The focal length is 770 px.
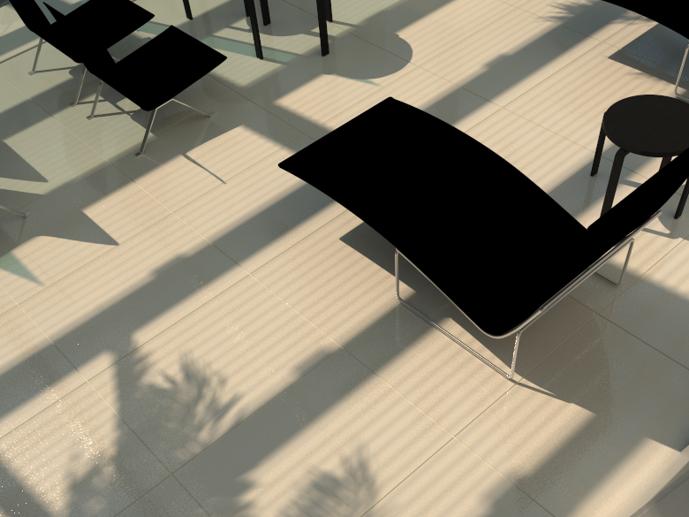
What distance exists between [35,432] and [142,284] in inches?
44.3

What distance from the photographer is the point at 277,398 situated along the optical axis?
394 cm

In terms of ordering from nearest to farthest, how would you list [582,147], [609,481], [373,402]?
[609,481]
[373,402]
[582,147]

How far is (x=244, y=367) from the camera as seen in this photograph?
4112 millimetres

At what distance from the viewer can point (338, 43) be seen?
6.47 meters

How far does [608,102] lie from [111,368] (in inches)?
150

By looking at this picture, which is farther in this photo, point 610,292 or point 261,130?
point 261,130

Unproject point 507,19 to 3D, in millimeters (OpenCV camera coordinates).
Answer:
(1292, -1868, 6535)

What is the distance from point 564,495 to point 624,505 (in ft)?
0.85

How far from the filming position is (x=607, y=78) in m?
5.83

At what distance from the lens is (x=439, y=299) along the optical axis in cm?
438

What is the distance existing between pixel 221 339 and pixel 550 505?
1.97m

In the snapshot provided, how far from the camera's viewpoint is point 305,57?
20.8 ft

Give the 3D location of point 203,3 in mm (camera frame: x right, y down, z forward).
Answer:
(-1232, -2187, 7137)

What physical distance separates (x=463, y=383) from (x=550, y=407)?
0.45 metres

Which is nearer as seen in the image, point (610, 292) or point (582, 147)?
point (610, 292)

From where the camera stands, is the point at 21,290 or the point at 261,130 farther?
the point at 261,130

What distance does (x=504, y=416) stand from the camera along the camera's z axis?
3762 millimetres

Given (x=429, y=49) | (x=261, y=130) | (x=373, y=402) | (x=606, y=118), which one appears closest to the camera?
(x=373, y=402)

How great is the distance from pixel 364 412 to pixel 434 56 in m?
3.36

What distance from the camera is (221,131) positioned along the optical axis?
572cm

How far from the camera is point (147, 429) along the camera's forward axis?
12.6 ft

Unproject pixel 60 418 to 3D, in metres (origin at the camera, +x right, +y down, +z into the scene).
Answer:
(-1.49, 0.83, 3.95)
